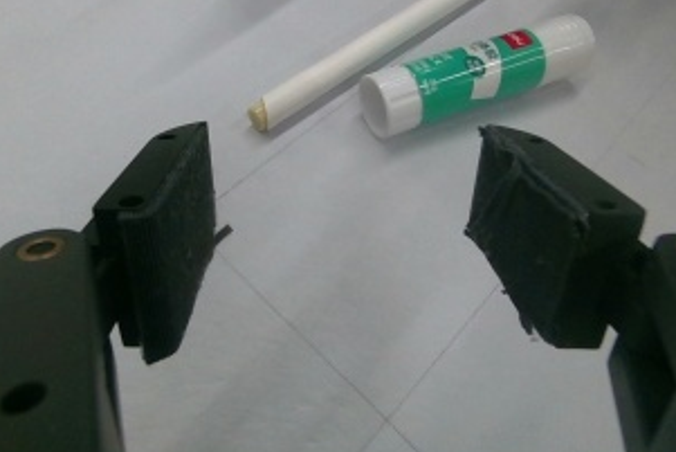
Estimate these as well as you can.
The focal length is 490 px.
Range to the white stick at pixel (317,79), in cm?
Approx. 19.8 centimeters
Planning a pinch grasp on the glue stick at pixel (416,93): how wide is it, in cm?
Approx. 2.2 centimeters
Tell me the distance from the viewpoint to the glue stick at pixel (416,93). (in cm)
Approx. 17.8 centimeters
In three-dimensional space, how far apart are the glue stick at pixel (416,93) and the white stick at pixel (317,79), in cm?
Approx. 4.2 centimeters
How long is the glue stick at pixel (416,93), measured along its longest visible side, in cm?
Approx. 9.7 centimeters
